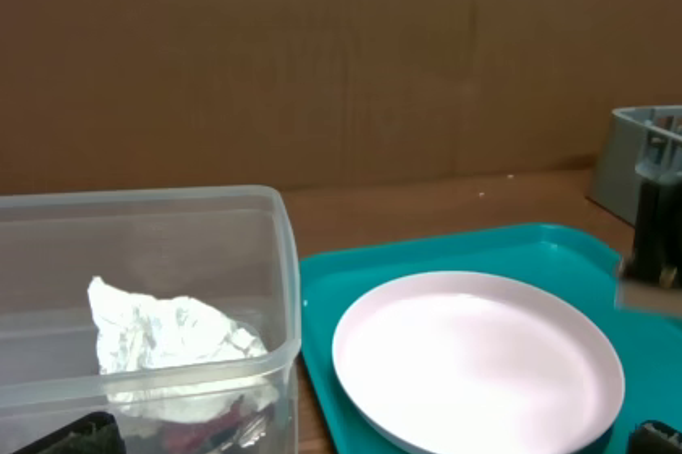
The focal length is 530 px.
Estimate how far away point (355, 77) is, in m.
0.575
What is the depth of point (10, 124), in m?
0.509
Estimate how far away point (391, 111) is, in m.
0.604
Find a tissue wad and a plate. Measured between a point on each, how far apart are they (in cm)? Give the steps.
Tissue wad: pixel (157, 333), depth ≈ 28.9 cm
Plate: pixel (478, 367), depth ≈ 35.8 cm
Gap in the image plane ≈ 19.2 cm
Depth gap = 35.8 - 28.9 = 6.9 cm
Total distance = sqrt(gap in the image plane^2 + depth gap^2) = sqrt(19.2^2 + 6.9^2) = 20.4 cm
